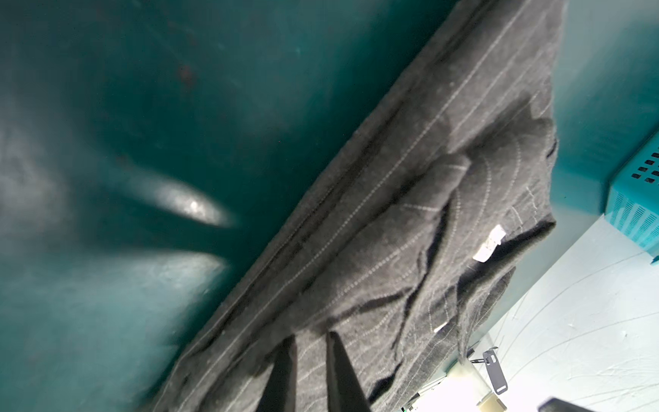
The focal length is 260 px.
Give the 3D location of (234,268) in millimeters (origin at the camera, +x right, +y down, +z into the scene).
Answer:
(-37, 22, 95)

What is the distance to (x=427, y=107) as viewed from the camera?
0.073 m

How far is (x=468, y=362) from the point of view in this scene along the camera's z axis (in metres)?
0.629

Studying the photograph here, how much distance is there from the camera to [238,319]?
0.301 ft

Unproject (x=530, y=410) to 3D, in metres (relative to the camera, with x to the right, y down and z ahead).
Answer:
(0.467, 0.447, 0.626)

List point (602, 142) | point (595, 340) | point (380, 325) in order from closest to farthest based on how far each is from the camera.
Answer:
1. point (380, 325)
2. point (602, 142)
3. point (595, 340)

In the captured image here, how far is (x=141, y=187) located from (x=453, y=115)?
87mm

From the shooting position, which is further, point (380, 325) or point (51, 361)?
point (380, 325)

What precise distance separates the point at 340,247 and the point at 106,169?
0.068 metres

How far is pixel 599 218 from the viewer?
0.582 metres

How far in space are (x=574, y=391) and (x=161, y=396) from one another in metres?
0.833

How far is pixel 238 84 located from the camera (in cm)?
6.3

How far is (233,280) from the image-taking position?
0.098 m

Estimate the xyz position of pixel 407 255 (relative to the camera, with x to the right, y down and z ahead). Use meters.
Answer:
(0.027, 0.016, 0.091)

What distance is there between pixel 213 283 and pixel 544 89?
0.435 ft

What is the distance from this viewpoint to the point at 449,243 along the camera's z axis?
101 millimetres

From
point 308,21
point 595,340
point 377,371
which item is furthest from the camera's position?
point 595,340

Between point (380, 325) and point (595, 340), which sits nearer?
point (380, 325)

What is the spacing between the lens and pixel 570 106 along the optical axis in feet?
0.583

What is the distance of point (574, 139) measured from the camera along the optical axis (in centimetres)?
21.9

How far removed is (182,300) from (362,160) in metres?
0.080

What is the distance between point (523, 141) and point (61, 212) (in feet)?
0.441

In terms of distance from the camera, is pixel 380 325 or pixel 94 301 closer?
pixel 94 301
